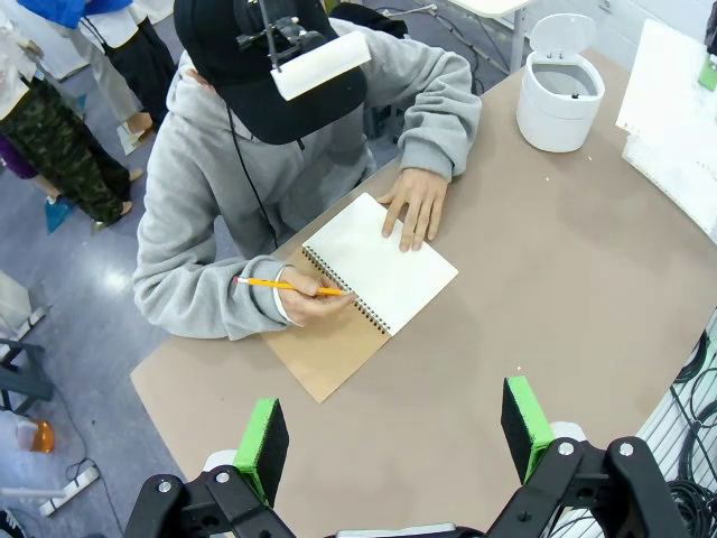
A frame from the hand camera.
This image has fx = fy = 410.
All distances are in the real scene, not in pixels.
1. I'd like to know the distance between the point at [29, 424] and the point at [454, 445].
About 72.9 inches.
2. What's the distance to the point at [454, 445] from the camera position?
About 19.7 inches.
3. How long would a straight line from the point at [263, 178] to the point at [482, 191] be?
About 14.1 inches.
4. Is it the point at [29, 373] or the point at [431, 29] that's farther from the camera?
The point at [431, 29].
